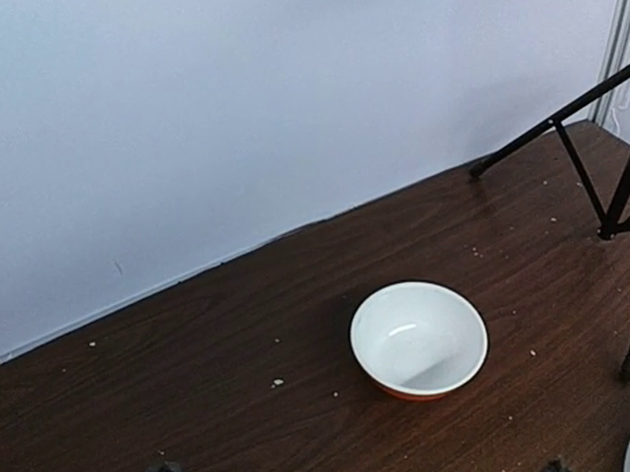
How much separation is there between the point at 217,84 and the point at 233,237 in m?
0.186

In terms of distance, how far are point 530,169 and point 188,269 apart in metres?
0.505

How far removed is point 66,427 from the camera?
384 mm

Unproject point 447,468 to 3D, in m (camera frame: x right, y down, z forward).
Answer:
(0.107, 0.193, 0.339)

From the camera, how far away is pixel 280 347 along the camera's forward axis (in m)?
0.446

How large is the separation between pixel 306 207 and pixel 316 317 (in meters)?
0.155

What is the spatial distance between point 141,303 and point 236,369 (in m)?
0.148

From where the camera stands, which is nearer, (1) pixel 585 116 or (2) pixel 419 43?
(2) pixel 419 43

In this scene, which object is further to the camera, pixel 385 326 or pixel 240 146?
pixel 240 146

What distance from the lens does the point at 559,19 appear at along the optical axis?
0.598m

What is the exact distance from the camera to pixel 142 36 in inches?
14.37

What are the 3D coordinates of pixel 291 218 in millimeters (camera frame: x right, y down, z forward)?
(-29, -22, 569)

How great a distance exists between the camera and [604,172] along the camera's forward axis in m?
0.639

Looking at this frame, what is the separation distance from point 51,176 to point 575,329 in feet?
1.794

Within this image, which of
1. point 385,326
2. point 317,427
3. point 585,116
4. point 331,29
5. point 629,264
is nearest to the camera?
point 317,427

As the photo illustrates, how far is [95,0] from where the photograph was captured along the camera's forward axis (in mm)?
326

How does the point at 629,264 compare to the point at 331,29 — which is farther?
the point at 629,264

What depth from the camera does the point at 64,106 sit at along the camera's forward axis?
0.363 metres

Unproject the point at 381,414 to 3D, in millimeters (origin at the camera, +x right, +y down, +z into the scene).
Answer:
(57, 157, 383)

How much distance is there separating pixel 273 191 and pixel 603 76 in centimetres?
67.2

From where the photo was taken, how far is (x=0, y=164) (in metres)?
0.355

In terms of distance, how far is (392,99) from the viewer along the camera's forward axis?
21.31 inches

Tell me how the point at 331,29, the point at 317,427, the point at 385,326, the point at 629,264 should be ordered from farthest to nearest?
1. the point at 629,264
2. the point at 331,29
3. the point at 385,326
4. the point at 317,427
